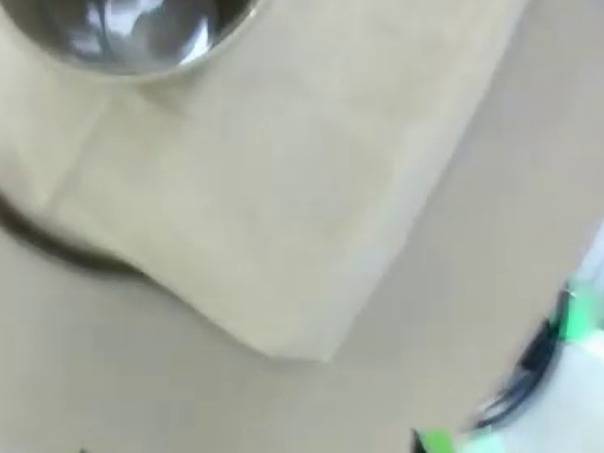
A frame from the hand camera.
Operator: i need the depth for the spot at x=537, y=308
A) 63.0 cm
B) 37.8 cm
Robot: B
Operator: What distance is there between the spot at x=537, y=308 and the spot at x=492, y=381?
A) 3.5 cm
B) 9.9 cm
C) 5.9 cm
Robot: C
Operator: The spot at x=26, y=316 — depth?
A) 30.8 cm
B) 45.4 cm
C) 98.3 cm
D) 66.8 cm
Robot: A
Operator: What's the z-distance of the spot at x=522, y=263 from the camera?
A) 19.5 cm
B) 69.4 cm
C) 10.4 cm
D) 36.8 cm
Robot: D
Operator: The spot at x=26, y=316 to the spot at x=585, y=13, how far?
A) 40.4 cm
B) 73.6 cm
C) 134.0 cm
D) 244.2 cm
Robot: A
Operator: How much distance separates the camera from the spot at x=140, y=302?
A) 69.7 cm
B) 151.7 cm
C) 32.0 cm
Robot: C
